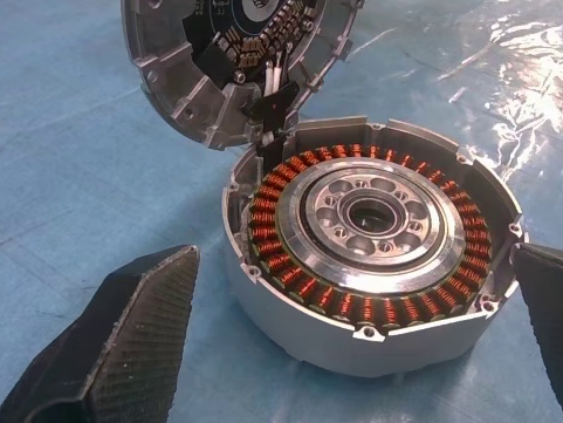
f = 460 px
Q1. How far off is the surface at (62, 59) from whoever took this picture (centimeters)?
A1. It's 26.3 centimeters away.

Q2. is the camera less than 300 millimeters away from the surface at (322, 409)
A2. yes

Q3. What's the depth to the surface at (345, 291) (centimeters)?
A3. Its depth is about 12.6 centimeters.

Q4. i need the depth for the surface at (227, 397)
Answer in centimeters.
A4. Its depth is about 13.4 centimeters.

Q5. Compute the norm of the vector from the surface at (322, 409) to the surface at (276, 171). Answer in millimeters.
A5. 77 millimeters or so.

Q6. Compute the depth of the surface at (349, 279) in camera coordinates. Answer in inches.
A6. 5.0 inches, roughly.

